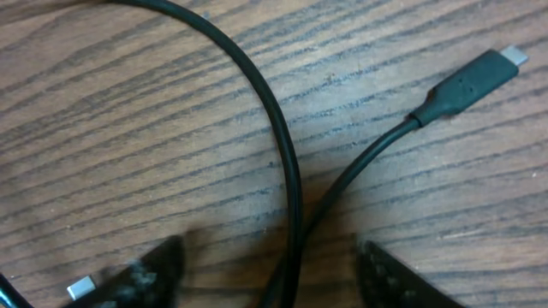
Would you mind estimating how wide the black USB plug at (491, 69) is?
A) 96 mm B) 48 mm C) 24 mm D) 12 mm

D) 12 mm

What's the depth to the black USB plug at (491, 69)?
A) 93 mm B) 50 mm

A) 93 mm

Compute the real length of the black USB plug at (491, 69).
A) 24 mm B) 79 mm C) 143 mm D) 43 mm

D) 43 mm

